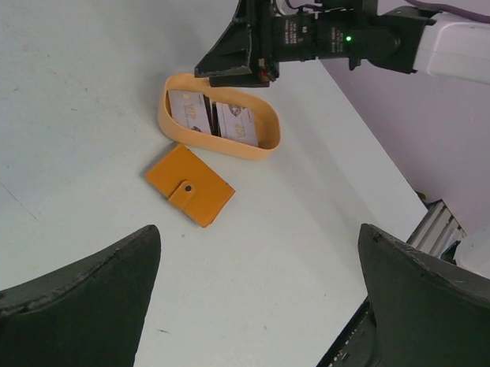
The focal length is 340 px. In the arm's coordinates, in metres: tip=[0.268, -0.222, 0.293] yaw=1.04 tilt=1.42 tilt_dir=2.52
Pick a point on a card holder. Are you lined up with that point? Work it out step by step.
Card holder: pixel (194, 188)
Where the gripper would land if lowered straight down: (127, 318)
Error right in the image ~ 0.052 m
Error up in the image ~ 0.167 m
Image right, in the arm's axes = (cos(yaw), sin(yaw)) = (cos(1.04), sin(1.04)) = (0.506, 0.862)
Image up, in the arm's axes = (-sin(yaw), cos(yaw)) = (-0.862, 0.506)
Move = error right * image right + error up * image up = 0.052 * (0.506, 0.862) + 0.167 * (-0.862, 0.506) = (-0.118, 0.129) m
Target = tip + move = (0.268, -0.222) + (-0.118, 0.129) = (0.150, -0.093) m
Distance to move = sqrt((-0.118)**2 + 0.129**2) = 0.175 m
Lined up (within 0.02 m)? 0.175 >= 0.02, so no
